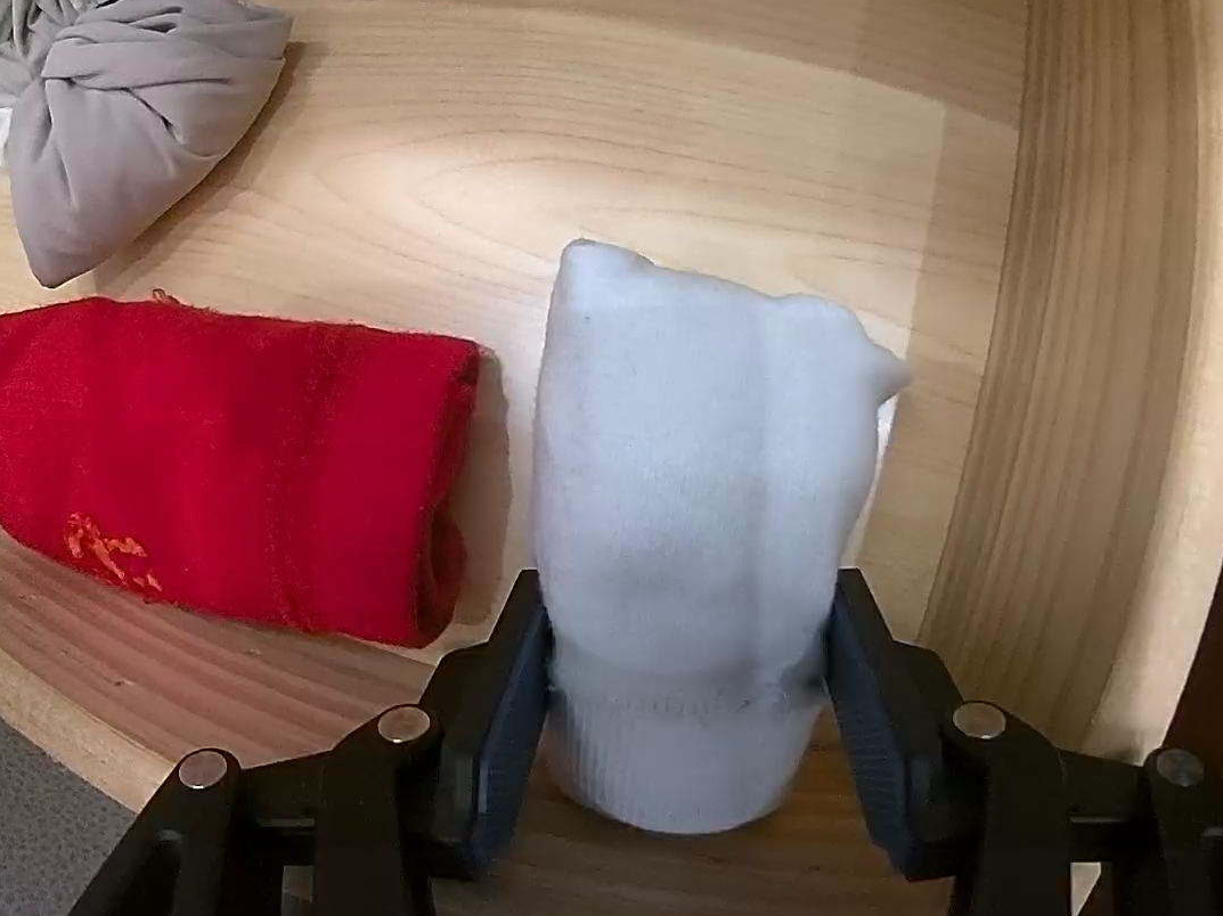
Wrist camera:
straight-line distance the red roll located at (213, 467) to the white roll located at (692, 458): 92 millimeters.
